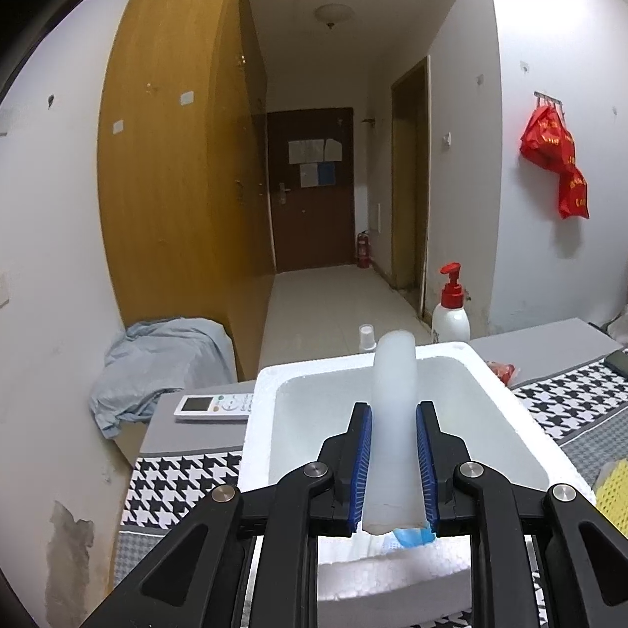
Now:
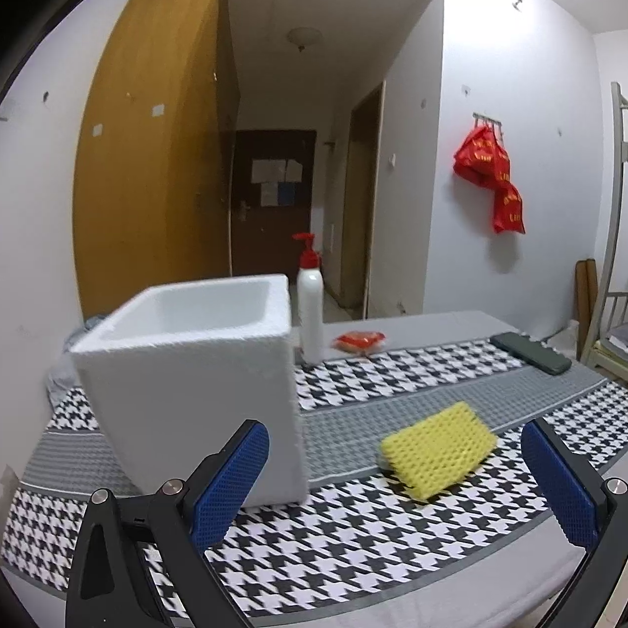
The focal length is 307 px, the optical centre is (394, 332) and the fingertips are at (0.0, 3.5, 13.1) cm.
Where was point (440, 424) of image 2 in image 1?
[613, 488]
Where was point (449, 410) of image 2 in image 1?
[616, 472]
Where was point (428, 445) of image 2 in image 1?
[608, 514]
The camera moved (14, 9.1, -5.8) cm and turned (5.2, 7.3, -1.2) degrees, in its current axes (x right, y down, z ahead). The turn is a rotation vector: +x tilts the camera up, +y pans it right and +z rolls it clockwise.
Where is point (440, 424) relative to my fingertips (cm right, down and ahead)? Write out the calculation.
In image 1: (613, 488)
Lens distortion: too large to triangulate
Depth ≈ 28.1 cm
Right of the camera ≈ 4.4 cm
Down from the camera ≈ 8.8 cm
From the fingertips = (right, down, depth) − fingertips = (4.4, 8.8, 28.1) − (0.0, 3.5, 13.1) = (4.4, 5.3, 15.0) cm
Between the fingers? no
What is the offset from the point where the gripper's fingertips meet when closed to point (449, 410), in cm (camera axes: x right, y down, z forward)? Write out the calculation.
In image 1: (616, 472)
Lens distortion: too large to triangulate
Depth ≈ 29.9 cm
Right of the camera ≈ 5.5 cm
Down from the camera ≈ 7.9 cm
From the fingertips = (right, down, depth) − fingertips = (5.5, 7.9, 29.9) − (0.0, 3.5, 13.1) = (5.5, 4.4, 16.8) cm
Between the fingers? no
